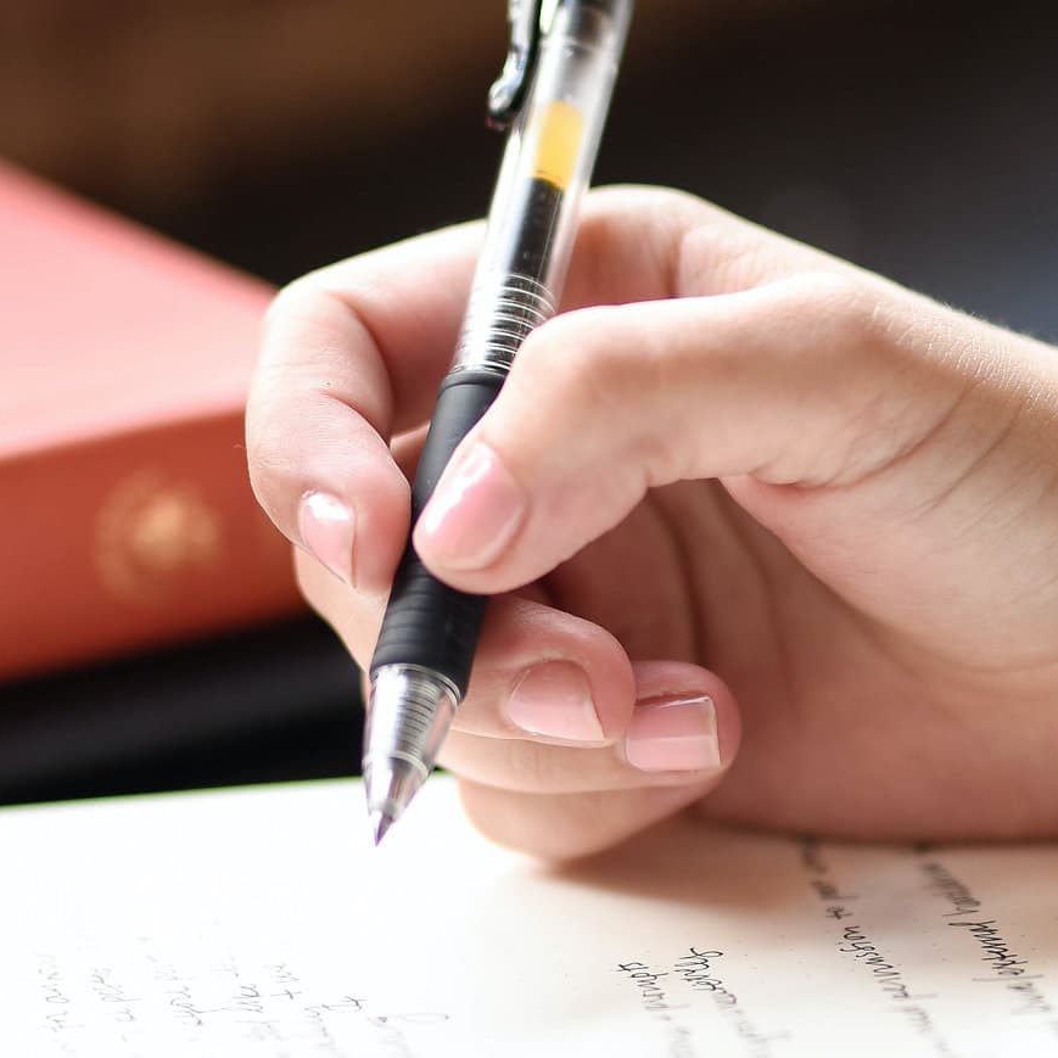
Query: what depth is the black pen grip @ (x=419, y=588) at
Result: 34.2 cm
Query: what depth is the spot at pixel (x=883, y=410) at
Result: 34.8 cm
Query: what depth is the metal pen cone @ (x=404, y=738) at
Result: 32.5 cm
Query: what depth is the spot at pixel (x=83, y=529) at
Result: 43.2 cm
